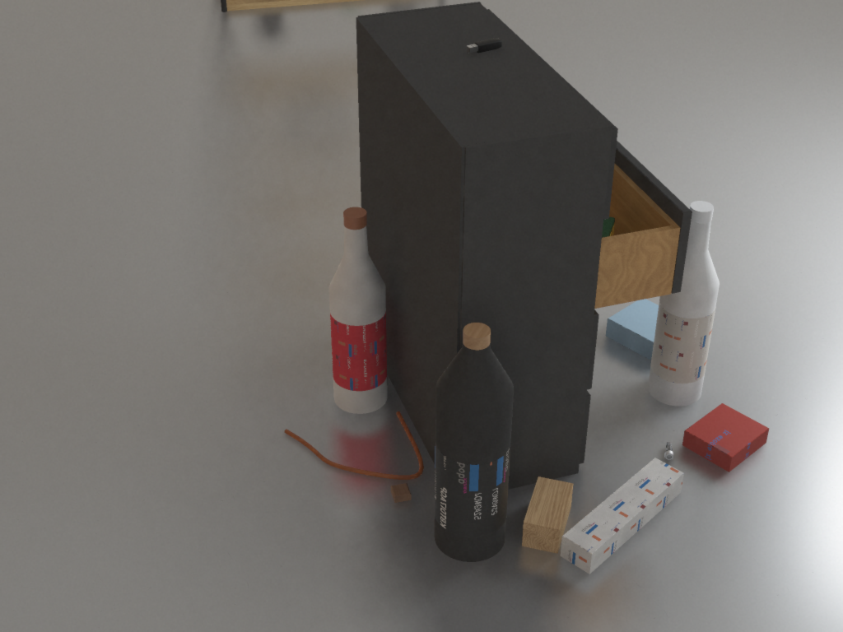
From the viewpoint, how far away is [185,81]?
267.3 centimetres

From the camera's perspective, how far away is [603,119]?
53.19 inches

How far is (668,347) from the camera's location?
1.691m

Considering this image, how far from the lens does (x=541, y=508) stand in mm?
1504

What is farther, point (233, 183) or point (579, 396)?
point (233, 183)

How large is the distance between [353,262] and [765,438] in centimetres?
60.3

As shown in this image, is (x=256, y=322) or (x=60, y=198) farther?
(x=60, y=198)

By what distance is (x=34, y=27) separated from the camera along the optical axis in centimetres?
293.1

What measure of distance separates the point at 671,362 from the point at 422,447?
364mm

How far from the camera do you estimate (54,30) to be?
114.72 inches

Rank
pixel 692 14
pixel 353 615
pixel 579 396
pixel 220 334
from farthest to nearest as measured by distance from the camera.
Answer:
pixel 692 14
pixel 220 334
pixel 579 396
pixel 353 615

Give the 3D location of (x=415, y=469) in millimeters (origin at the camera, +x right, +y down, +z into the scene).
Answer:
(-8, 203, 1624)

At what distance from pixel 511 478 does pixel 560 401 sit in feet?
0.416

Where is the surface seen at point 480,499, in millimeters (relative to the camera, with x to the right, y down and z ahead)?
(68, 214, 1429)

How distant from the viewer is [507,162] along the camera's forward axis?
1.319 m

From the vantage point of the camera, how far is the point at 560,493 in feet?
5.012

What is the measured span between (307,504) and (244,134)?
1092 millimetres
